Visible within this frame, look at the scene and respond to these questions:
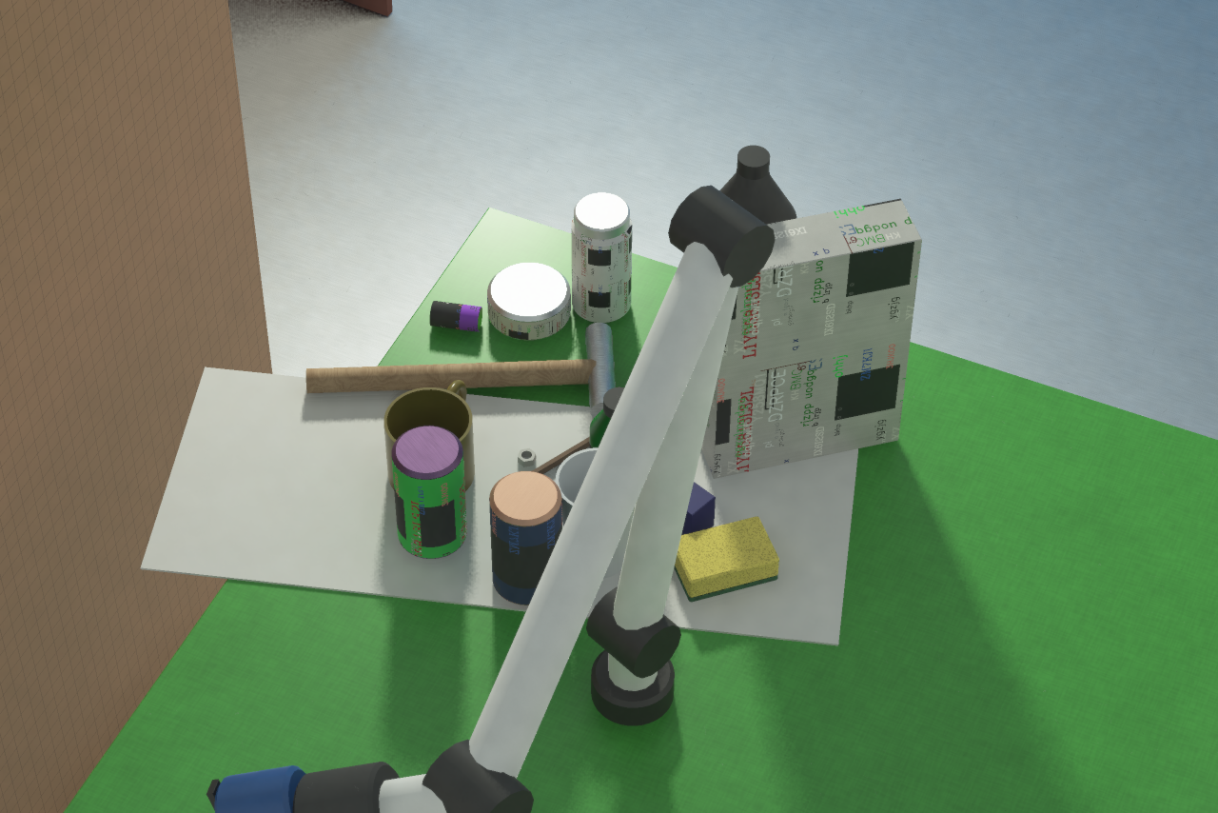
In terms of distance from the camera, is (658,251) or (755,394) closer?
(755,394)

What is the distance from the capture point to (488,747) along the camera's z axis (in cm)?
209.4

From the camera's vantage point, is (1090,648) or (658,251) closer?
(1090,648)

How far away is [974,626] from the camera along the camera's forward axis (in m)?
2.633

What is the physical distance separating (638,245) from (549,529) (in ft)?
4.807

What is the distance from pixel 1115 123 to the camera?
4.175 m

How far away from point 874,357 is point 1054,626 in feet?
0.996

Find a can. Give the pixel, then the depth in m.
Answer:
[522,532], 2.563 m

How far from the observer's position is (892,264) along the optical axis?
8.527 feet

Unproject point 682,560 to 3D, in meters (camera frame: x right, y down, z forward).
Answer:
(0.069, 0.143, 2.643)

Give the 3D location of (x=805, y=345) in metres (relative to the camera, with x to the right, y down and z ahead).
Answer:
(0.183, -0.057, 2.647)

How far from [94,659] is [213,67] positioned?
2.259 feet

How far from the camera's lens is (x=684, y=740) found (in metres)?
2.544

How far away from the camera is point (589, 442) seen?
8.775 feet

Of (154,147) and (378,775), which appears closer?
(378,775)

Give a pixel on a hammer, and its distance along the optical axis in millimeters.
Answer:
(482, 373), 2814 millimeters

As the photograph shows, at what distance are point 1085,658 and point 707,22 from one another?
1.924m

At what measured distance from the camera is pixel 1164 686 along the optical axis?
2587mm

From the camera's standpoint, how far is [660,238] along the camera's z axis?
13.137 ft
